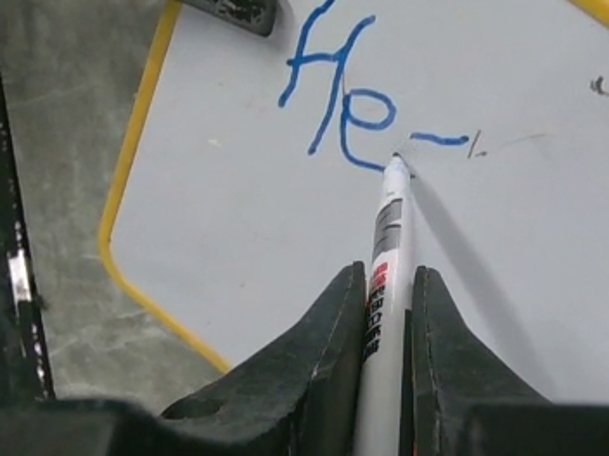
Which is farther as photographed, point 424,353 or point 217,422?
point 424,353

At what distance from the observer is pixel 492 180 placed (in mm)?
192

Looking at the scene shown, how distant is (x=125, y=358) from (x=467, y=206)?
25.5 cm

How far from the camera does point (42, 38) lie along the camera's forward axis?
446mm

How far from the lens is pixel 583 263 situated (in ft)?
0.61

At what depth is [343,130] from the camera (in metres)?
0.21

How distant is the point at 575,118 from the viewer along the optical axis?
0.17m

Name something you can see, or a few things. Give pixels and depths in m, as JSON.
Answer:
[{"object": "marker", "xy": [386, 240], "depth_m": 0.161}]

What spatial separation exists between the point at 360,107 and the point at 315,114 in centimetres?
1.6

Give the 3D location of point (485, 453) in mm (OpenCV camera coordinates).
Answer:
(9, 11, 32)

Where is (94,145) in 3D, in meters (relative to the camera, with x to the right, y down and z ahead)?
(-0.122, -0.049, 0.423)

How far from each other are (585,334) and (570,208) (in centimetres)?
4.1

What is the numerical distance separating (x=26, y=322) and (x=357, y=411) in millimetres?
343

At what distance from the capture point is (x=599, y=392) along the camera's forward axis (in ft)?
0.66

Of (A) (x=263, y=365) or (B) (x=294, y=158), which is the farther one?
(B) (x=294, y=158)

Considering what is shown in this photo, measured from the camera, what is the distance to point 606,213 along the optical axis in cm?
17.8

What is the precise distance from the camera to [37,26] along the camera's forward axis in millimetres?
449

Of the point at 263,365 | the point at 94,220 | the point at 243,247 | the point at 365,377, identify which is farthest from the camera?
the point at 94,220
